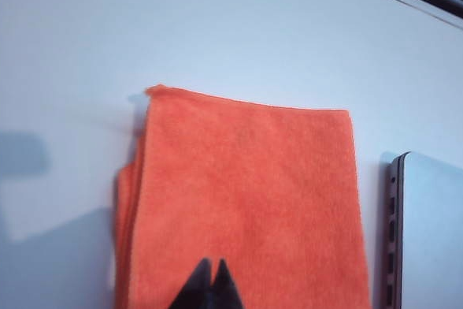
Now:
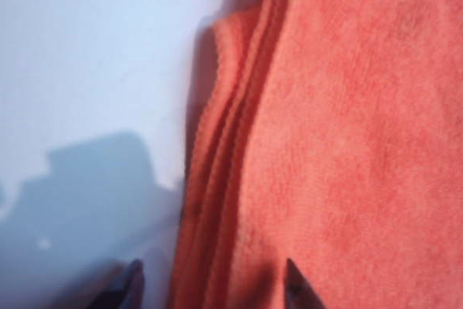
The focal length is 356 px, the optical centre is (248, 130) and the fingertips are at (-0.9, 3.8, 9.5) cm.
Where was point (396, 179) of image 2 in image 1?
[263, 231]
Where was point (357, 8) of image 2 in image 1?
[200, 139]
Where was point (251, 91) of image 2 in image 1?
[136, 199]
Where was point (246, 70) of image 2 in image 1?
[132, 189]
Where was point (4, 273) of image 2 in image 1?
out of view
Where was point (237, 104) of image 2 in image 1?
[131, 208]
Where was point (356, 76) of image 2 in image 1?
[215, 174]
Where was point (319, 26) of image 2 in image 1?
[173, 155]
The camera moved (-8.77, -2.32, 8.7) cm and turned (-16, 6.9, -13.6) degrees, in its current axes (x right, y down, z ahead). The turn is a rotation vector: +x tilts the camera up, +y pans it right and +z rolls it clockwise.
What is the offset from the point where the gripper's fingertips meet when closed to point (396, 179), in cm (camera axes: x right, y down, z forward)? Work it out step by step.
Match in image 1: (263, 231)
Lens distortion: small
Without the rotation = (263, 231) rotated by (16, -6.9, 13.6) degrees = (209, 126)
Shift in x = 209 - 396 = -187 px
Pixels from centre = 209 - 248 = -39 px
Depth = (focal length * move right - pixels from centre * move ahead) / shift = (356 * (-8.77) - (-39) * 8.7) / (-187) = (-3122.12 - (-339.3)) / (-187) = -2782.82 / (-187) = 14.9 cm
Right of the camera = (x - centre x) * depth / focal length = (396 - 248) * 14.9 / 356 = 6.2 cm
Down from the camera = (y - centre y) * depth / focal length = (179 - 130) * 14.9 / 356 = 2.1 cm
From the fingertips = (right, down, depth) - fingertips = (6.2, 2.1, 14.9) - (-0.9, 3.8, 9.5) = (7.1, -1.7, 5.4) cm
Between the fingers? no
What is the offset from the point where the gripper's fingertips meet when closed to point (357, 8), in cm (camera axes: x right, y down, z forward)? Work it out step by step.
Match in image 1: (200, 139)
Lens distortion: small
Without the rotation = (200, 139) rotated by (16, -6.9, 13.6) degrees = (164, 20)
Shift in x = 164 - 357 = -193 px
Pixels from centre = 164 - 248 = -84 px
Depth = (focal length * move right - pixels from centre * move ahead) / shift = (356 * (-8.77) - (-84) * 8.7) / (-193) = (-3122.12 - (-730.8)) / (-193) = -2391.32 / (-193) = 12.4 cm
Right of the camera = (x - centre x) * depth / focal length = (357 - 248) * 12.4 / 356 = 3.8 cm
Down from the camera = (y - centre y) * depth / focal length = (8 - 130) * 12.4 / 356 = -4.2 cm
From the fingertips = (right, down, depth) - fingertips = (3.8, -4.2, 12.4) - (-0.9, 3.8, 9.5) = (4.7, -8.0, 2.9) cm
Between the fingers? no
